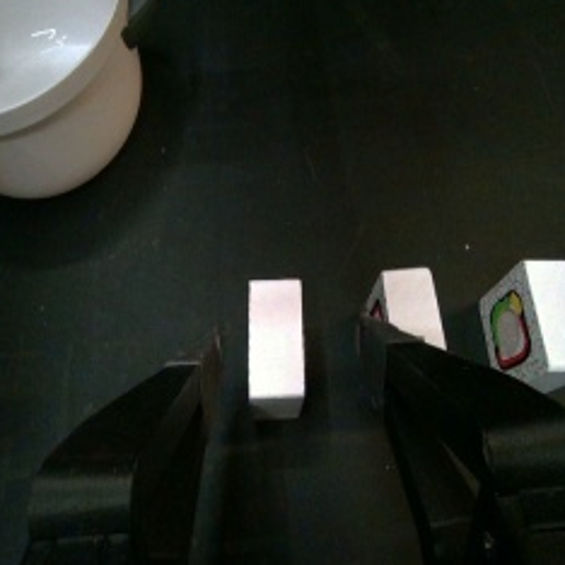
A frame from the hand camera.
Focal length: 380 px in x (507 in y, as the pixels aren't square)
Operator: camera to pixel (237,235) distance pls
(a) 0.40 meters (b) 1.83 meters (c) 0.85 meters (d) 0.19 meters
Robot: d
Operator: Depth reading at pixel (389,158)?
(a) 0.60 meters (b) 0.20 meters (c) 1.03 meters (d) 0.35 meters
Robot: b
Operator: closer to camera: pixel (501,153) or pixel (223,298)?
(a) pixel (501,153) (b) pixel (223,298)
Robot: b
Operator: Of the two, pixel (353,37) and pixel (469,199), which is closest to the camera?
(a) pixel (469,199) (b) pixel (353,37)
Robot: a
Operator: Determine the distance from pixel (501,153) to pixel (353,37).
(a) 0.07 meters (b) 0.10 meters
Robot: b
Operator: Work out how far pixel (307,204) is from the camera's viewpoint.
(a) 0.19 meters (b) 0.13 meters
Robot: a
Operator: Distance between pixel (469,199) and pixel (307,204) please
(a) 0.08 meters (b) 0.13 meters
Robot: a
